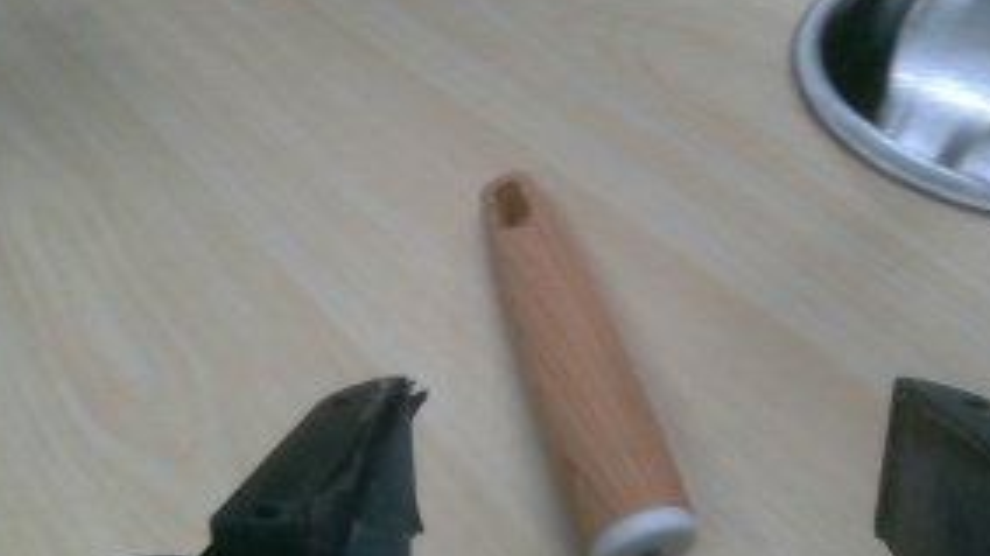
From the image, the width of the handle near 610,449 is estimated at 22 mm.
